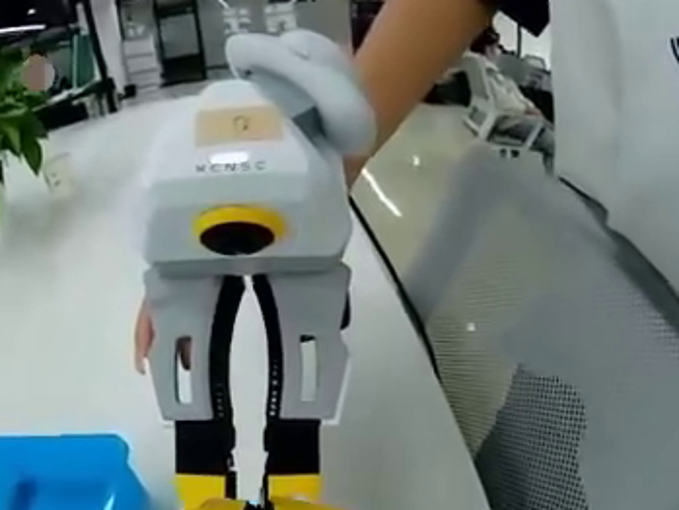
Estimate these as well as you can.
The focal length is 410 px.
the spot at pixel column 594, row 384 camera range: 23.5 cm.
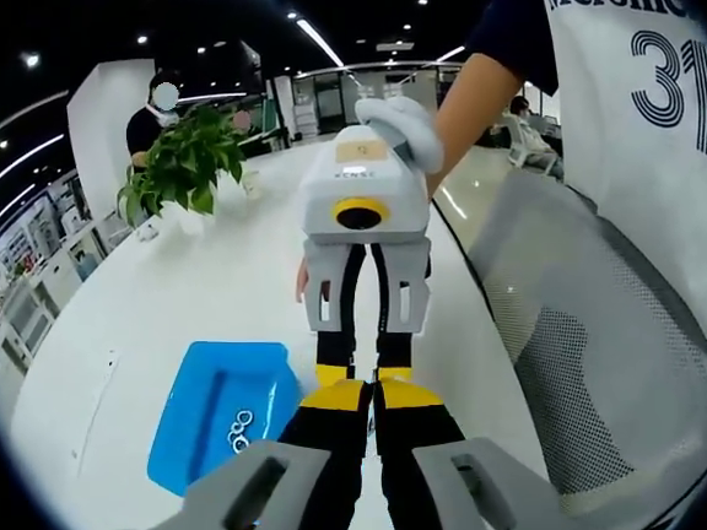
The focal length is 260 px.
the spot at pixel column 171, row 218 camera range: 82.2 cm.
